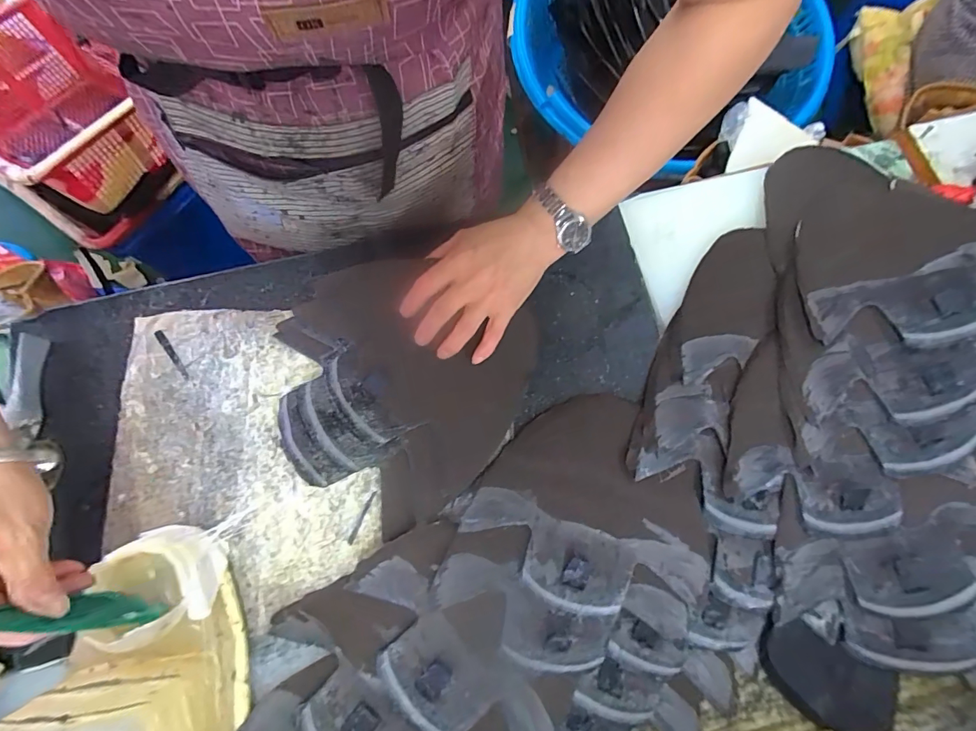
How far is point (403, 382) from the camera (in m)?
0.371
